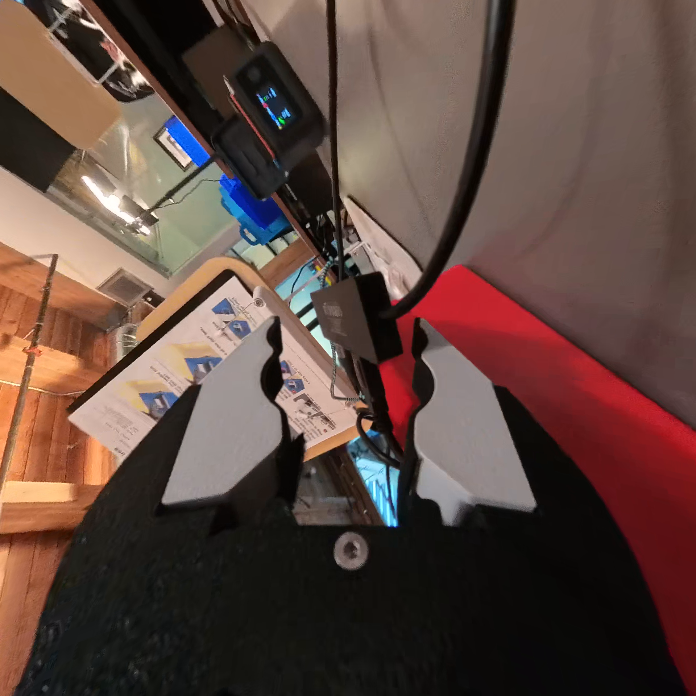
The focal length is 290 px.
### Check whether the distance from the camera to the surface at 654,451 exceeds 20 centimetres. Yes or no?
No

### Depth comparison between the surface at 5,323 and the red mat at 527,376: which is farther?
The surface at 5,323

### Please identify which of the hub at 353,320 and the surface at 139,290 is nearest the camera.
The hub at 353,320

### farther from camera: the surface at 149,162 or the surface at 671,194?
The surface at 149,162

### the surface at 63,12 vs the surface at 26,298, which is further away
The surface at 26,298

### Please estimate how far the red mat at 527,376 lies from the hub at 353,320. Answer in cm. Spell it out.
Ten centimetres

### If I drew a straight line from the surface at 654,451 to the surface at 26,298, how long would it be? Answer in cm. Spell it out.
Four hundred sixty-four centimetres

